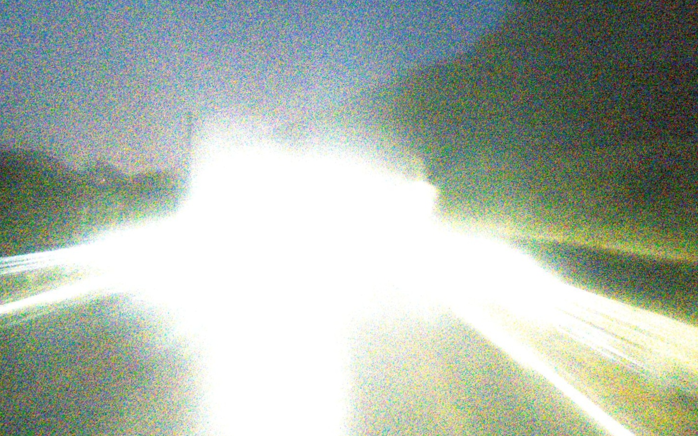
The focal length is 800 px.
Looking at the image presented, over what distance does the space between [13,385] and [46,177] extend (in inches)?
473

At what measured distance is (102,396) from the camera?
7018 mm

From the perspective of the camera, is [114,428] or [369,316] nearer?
[114,428]

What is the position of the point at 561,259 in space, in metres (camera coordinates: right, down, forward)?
(4.99, 0.93, 18.68)

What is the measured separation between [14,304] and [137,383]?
781 cm

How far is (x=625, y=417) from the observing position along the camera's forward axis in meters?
6.23

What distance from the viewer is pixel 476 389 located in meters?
7.21

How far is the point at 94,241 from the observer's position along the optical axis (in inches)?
898

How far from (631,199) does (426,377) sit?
1374cm

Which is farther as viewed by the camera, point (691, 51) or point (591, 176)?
point (691, 51)

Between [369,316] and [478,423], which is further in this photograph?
[369,316]

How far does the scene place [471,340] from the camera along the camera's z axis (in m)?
10.2

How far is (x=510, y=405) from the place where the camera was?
666cm

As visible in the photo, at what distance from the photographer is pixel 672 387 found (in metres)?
6.52

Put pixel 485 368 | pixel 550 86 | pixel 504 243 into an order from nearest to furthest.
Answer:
pixel 485 368 < pixel 504 243 < pixel 550 86

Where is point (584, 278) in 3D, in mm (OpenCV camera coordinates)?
(4375, 1071, 14779)

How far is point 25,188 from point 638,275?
12.3m

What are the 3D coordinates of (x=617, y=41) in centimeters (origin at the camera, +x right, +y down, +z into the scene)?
(1554, -976, 4579)

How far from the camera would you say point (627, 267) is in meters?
14.0

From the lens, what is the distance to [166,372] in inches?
316

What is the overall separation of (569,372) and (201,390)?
3.55 metres

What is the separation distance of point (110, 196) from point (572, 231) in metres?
13.5

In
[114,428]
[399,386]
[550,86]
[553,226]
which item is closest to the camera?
[114,428]
